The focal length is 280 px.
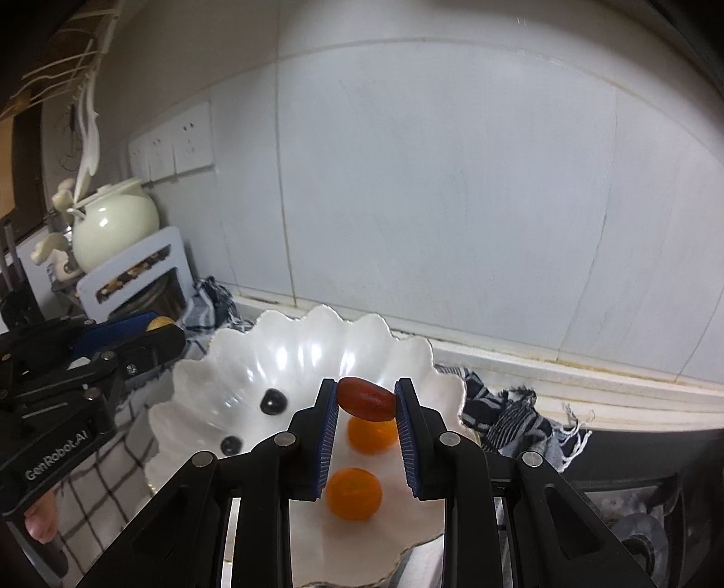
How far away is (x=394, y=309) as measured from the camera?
1.043 feet

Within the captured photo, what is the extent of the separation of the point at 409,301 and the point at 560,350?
193 mm

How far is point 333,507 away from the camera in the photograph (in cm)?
17.5

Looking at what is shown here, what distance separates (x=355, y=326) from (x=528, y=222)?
0.212 m

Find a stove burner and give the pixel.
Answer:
[643,547]

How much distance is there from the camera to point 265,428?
0.829ft

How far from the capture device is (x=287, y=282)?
0.350 m

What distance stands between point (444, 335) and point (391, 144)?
0.703 feet

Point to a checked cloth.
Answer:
(91, 493)

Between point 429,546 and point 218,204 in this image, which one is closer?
point 429,546

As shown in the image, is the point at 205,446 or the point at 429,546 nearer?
the point at 429,546

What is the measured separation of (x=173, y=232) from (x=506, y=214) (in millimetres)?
418

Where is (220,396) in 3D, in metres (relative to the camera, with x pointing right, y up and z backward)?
(-0.154, -0.090, -0.256)

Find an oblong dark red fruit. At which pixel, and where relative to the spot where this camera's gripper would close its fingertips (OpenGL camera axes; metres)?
[365,398], offset (-0.001, 0.001, 0.018)

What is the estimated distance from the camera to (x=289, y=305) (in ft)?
1.215

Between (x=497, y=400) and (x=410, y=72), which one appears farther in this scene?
(x=497, y=400)

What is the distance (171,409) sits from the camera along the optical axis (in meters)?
0.205

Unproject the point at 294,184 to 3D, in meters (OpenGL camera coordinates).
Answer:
(-0.077, 0.136, -0.271)

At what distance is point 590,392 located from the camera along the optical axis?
0.858 ft

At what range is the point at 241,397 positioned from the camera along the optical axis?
26.9 cm
